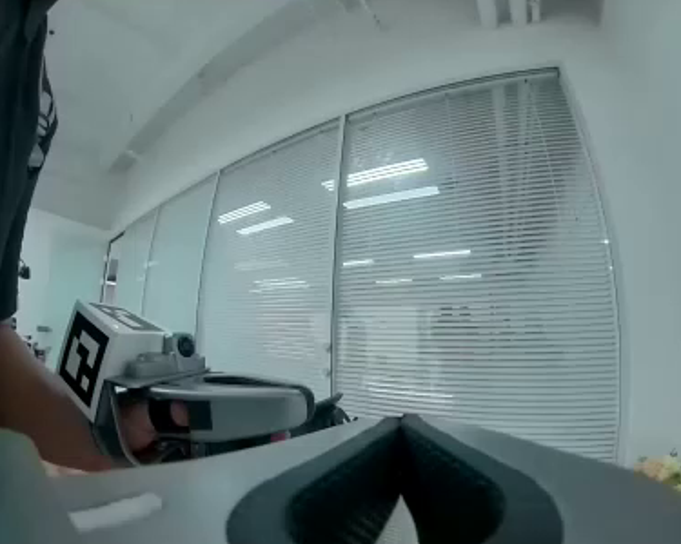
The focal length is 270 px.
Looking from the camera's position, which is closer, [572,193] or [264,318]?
[572,193]

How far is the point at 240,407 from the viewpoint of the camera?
15.8 cm

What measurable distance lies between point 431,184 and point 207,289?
128.0cm

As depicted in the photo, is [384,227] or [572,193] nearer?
[572,193]

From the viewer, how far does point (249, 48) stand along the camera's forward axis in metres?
1.601

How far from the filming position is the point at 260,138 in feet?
4.692

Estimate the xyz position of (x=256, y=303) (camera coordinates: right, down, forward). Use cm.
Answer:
(-39.1, 14.6, 128.4)

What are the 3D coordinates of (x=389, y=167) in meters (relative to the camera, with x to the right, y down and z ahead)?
(0.180, -0.408, 1.014)

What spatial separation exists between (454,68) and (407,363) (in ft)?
3.895

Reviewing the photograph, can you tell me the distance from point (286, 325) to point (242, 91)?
5.080 feet

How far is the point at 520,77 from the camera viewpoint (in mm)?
771

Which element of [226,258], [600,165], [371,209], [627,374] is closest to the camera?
[627,374]

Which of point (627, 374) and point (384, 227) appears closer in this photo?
point (627, 374)

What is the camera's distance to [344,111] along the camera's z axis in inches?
45.42

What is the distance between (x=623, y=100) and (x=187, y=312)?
7.575ft

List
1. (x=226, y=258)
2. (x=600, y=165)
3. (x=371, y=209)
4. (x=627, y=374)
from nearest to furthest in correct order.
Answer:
1. (x=627, y=374)
2. (x=600, y=165)
3. (x=371, y=209)
4. (x=226, y=258)

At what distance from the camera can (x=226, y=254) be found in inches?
57.42

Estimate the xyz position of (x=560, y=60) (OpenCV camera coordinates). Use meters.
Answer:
(0.795, -0.845, 0.682)

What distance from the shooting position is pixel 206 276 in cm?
153.6

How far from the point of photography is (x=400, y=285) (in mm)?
931

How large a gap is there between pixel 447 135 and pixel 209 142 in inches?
60.82

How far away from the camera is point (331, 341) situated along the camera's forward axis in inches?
41.15

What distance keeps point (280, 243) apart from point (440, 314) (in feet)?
2.520
